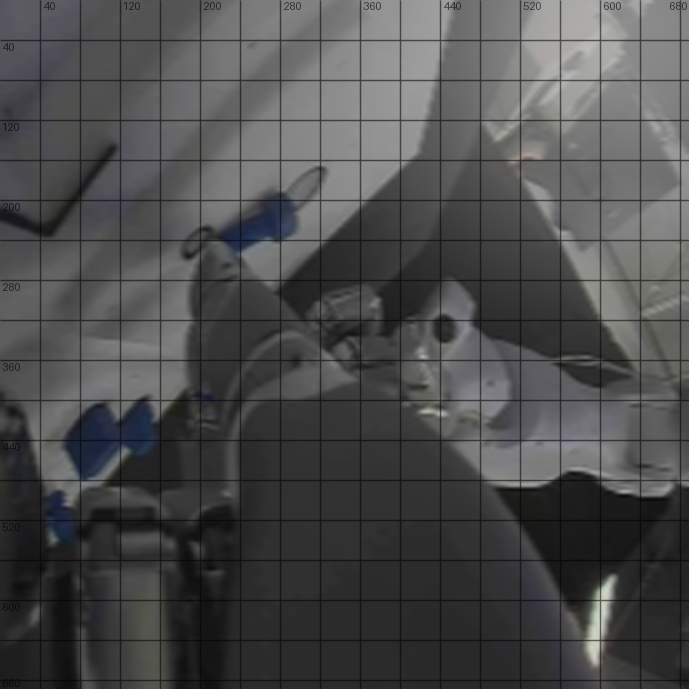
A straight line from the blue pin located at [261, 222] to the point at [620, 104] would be 172 centimetres long.
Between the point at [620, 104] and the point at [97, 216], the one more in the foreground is the point at [97, 216].
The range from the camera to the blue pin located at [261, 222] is 15 centimetres.
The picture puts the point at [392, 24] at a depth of 14 centimetres.
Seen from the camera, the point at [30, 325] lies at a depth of 10 centimetres.
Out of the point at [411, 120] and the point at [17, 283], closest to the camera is the point at [17, 283].
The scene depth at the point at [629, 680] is 201 centimetres.
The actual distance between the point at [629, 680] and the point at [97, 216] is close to 314 centimetres.
